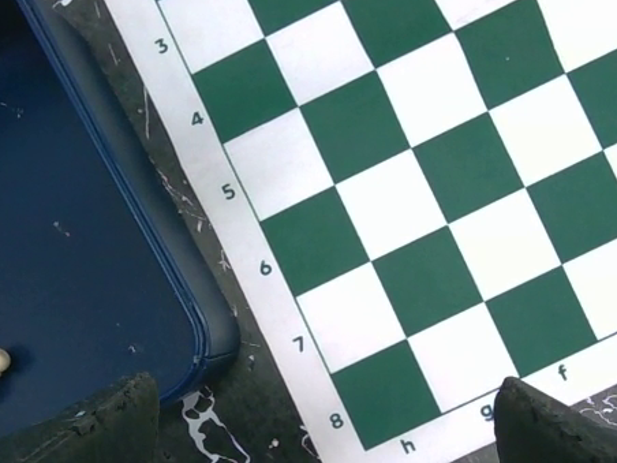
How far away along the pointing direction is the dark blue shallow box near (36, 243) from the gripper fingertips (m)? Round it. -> ~0.11 m
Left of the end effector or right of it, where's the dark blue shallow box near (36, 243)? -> left
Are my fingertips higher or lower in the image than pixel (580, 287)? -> lower
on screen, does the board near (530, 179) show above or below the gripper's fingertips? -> above
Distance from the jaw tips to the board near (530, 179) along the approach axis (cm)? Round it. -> ~13 cm
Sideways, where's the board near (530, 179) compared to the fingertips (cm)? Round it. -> 9 cm right
